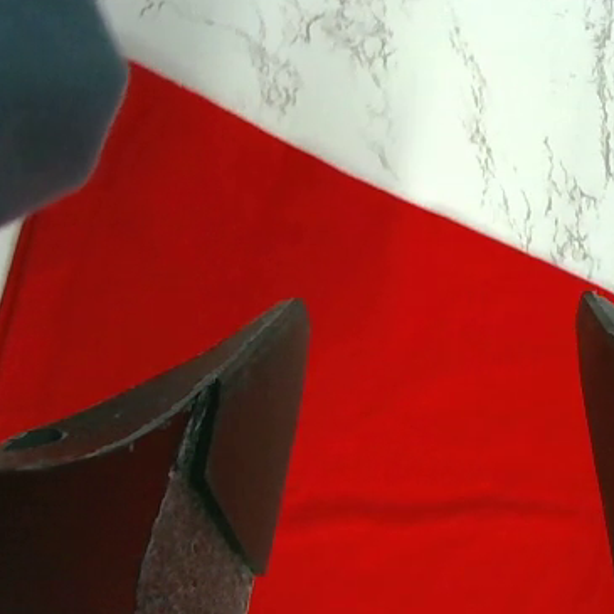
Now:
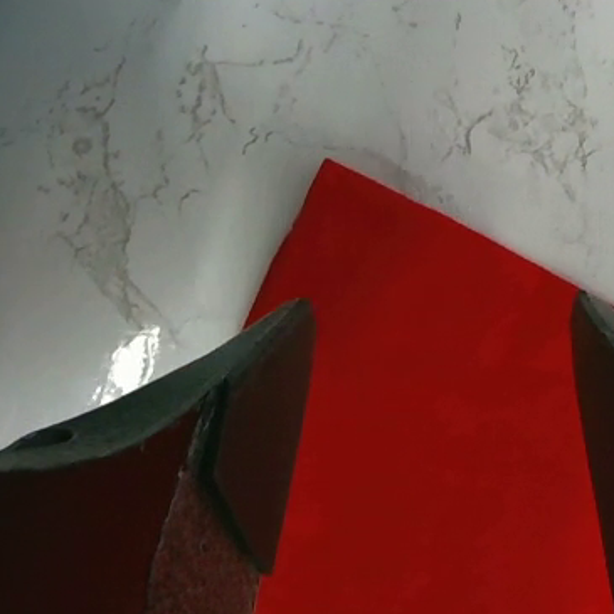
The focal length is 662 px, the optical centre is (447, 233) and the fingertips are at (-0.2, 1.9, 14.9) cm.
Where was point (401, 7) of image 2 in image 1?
out of view
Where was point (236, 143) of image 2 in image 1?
[135, 7]
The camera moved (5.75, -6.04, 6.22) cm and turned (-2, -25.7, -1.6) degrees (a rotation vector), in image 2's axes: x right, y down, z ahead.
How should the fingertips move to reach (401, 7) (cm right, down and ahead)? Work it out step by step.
In image 1: out of view, so can't triangulate
Depth by eye ~ 18.1 cm
Right of the camera = (x - centre x) * depth / focal length = (401 - 447) * 18.1 / 662 = -1.3 cm
Down from the camera = (y - centre y) * depth / focal length = (7 - 233) * 18.1 / 662 = -6.2 cm
Offset = (right, down, depth) - fingertips = (-1.3, -6.2, 18.1) - (-0.2, 1.9, 14.9) = (-1.1, -8.1, 3.2) cm
Between the fingers? no
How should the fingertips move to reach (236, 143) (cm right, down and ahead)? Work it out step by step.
In image 1: (135, 7)
Lens distortion: small
With the camera's turn undone = (135, 7) rotated by (2, 25.7, 1.6) degrees = (457, -1)
Shift in x = 457 - 236 = 221 px
Pixels from centre = 457 - 447 = 10 px
Depth = (focal length * move right - pixels from centre * move ahead) / shift = (662 * 5.75 - 10 * 6.22) / 221 = (3806.5 - 62.2) / 221 = 3744.3 / 221 = 16.9 cm
Right of the camera = (x - centre x) * depth / focal length = (236 - 447) * 16.9 / 662 = -5.4 cm
Down from the camera = (y - centre y) * depth / focal length = (143 - 233) * 16.9 / 662 = -2.3 cm
Offset = (right, down, depth) - fingertips = (-5.4, -2.3, 16.9) - (-0.2, 1.9, 14.9) = (-5.2, -4.2, 2.0) cm
Between the fingers? no
